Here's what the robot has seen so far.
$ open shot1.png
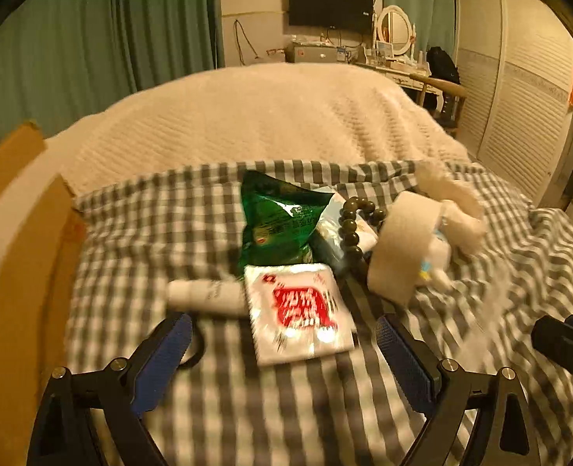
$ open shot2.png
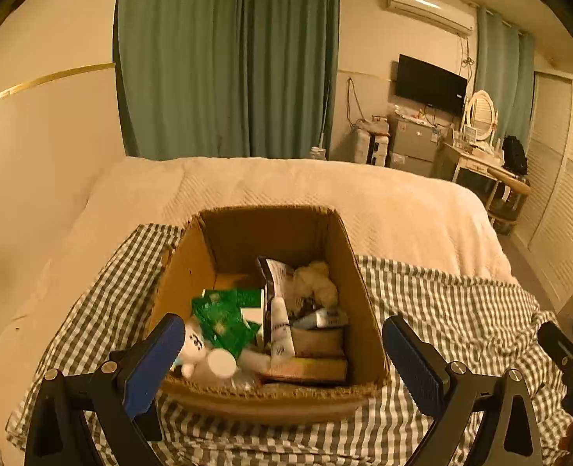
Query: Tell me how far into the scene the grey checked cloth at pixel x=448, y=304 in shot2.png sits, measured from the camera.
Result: roughly 382 millimetres
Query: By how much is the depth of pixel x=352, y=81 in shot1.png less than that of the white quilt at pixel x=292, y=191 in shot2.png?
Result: 194 millimetres
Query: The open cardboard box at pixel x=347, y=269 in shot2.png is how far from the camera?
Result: roughly 292 millimetres
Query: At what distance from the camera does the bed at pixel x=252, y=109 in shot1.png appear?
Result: roughly 297 millimetres
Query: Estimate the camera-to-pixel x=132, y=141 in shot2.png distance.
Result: roughly 862 millimetres
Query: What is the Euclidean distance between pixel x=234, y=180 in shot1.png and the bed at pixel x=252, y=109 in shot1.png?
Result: roughly 141 millimetres
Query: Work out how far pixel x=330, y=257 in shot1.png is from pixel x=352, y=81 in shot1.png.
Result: roughly 389 millimetres
